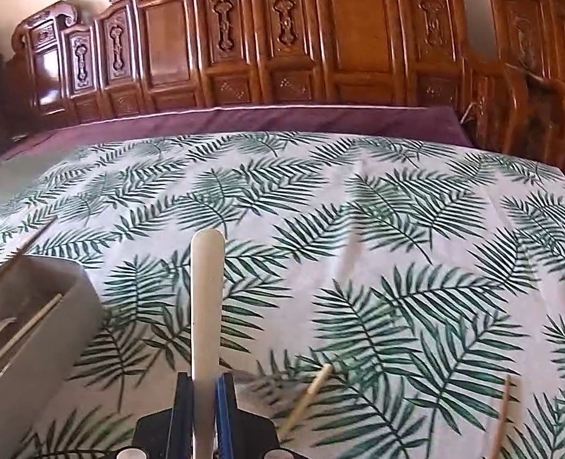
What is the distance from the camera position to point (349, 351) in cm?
25.4

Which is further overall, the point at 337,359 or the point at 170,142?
the point at 170,142

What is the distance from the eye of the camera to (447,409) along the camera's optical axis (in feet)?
0.683

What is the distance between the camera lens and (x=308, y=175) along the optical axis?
19.30 inches

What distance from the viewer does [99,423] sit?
0.681ft

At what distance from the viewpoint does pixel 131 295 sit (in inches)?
12.54

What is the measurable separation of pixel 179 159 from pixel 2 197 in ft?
1.290

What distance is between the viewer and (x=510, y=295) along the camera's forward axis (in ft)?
0.941

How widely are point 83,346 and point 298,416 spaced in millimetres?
184

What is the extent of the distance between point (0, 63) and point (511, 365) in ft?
7.802

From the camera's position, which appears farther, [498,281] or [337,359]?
[498,281]

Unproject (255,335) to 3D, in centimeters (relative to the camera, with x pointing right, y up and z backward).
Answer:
(-1.9, -7.9, -27.1)

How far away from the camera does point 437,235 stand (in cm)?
36.3

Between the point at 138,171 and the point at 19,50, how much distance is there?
1642 millimetres

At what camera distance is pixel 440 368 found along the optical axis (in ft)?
0.773

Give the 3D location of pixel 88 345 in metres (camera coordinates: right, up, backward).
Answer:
(-0.160, -0.094, -0.269)

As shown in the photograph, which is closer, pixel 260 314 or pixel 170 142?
pixel 260 314

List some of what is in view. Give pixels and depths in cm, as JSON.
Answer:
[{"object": "tray", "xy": [36, 388], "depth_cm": 20.9}, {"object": "purple cloth", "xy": [267, 118], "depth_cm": 107.2}, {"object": "white plastic fork", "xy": [206, 303], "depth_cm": 11.2}, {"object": "brown chopstick", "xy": [494, 449], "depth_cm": 17.9}]
